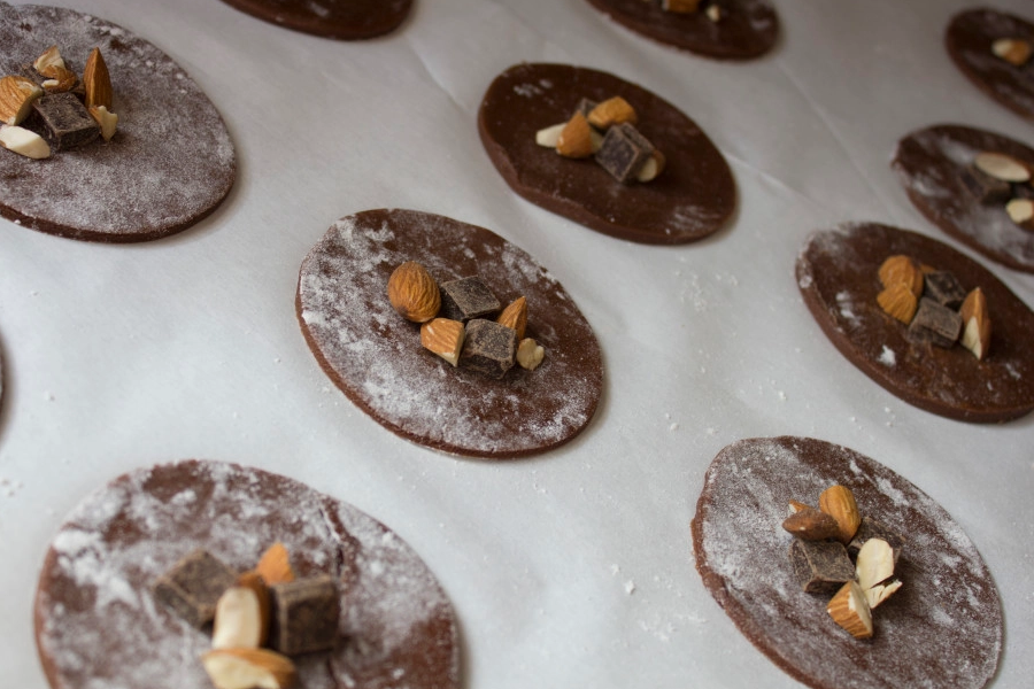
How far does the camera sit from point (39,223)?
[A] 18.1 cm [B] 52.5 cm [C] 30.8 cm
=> [C]
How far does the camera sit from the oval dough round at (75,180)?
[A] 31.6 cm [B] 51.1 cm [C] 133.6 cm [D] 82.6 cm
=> [A]
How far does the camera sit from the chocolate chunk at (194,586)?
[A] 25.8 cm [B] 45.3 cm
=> [A]
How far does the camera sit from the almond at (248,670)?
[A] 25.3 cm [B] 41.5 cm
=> [A]
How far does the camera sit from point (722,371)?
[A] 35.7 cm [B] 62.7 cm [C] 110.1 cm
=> [A]
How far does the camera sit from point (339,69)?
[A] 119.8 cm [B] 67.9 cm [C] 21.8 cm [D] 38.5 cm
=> [D]
